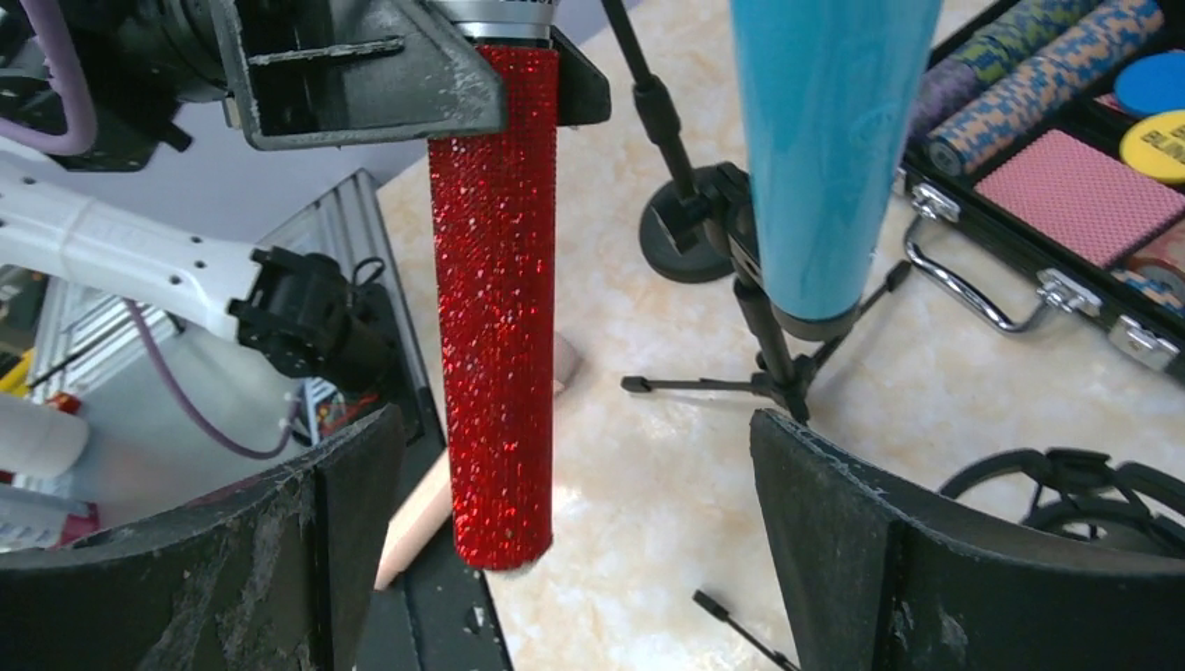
From the image, the width of the red microphone at pixel (x=491, y=171) is estimated at 3.6 centimeters.
Of the pair the light blue microphone at pixel (x=833, y=55) and the tripod stand at pixel (x=702, y=208), the one farther out is the tripod stand.
